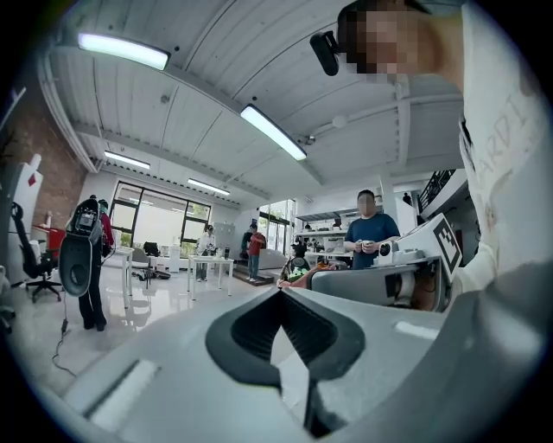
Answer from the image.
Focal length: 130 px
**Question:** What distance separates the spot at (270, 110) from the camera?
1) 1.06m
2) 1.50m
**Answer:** 2)

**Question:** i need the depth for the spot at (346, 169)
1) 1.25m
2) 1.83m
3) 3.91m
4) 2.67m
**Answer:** 4)

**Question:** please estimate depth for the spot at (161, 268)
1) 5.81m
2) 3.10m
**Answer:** 2)

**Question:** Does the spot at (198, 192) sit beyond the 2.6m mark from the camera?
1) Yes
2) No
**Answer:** 1)

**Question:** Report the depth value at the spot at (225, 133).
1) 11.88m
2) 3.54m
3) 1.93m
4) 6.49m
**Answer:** 3)

